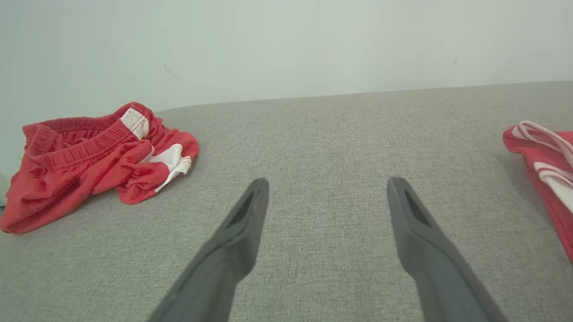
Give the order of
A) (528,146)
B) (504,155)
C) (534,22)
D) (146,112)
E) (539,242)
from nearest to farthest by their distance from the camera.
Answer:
(539,242), (528,146), (504,155), (146,112), (534,22)

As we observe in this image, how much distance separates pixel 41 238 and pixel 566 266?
1.367ft

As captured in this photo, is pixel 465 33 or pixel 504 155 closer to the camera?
pixel 504 155

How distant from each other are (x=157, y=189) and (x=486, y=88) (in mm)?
453

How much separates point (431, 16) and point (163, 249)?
587mm

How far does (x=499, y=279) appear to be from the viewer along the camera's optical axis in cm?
16.6

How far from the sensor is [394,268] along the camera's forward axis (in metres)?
0.19

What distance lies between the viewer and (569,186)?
182 millimetres

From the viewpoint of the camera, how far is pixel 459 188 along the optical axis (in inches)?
9.03

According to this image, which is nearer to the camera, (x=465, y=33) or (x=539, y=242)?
(x=539, y=242)

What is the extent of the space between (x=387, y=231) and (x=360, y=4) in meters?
0.48

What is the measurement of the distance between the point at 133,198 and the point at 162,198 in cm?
2.8

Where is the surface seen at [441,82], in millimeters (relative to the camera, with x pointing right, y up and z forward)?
(324, 167, 592)

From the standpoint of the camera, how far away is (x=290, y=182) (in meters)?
0.27

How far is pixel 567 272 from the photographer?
0.16 m

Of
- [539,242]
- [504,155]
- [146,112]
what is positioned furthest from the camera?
[146,112]

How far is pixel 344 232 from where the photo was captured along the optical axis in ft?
0.71

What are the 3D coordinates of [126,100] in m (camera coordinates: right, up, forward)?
(-0.350, 0.131, 0.695)

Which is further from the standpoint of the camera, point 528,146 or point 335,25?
point 335,25

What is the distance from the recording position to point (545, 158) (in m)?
0.20

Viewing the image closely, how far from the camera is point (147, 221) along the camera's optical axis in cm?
26.6

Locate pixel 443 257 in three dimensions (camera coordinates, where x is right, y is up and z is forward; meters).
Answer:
(0.039, -0.024, 0.067)

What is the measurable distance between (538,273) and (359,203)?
0.426 feet
